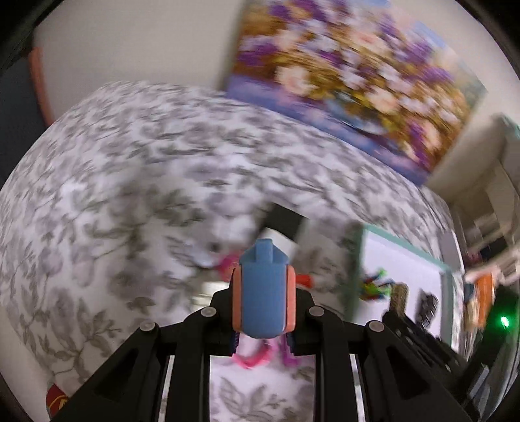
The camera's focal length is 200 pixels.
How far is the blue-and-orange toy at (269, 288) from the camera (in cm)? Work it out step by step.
True size ≈ 2.5 cm
Endpoints: (231, 288), (296, 288)
Size in the image = 296 − 231 = 65 px
Depth = focal length × true size / size in the image = 200 × 2.5 / 65 = 7.7 cm
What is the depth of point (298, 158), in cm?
33.5
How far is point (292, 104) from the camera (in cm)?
39.6
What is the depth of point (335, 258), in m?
0.27
